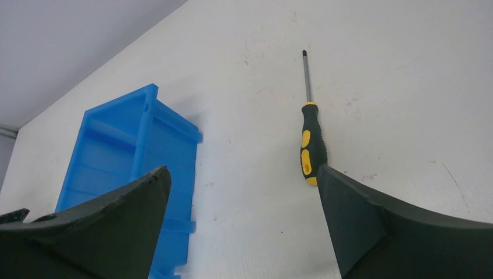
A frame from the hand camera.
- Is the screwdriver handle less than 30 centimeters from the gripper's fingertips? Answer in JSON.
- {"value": true}
